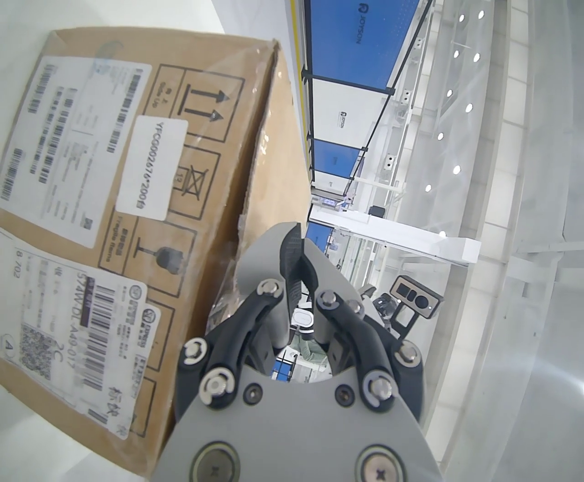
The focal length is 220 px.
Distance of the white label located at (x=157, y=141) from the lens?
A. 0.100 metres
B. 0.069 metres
A
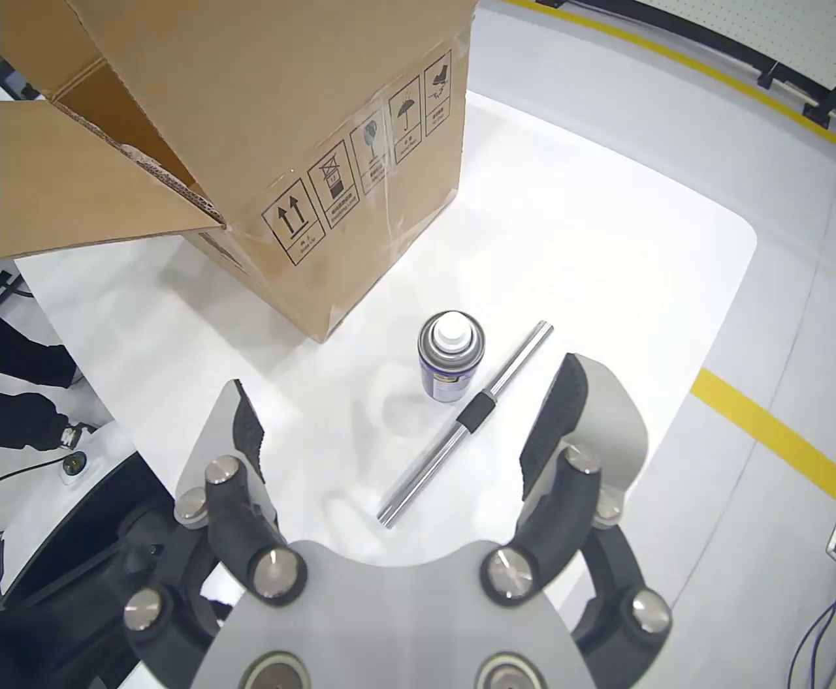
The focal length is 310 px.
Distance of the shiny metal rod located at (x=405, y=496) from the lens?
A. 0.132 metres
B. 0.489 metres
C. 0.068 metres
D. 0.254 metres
D
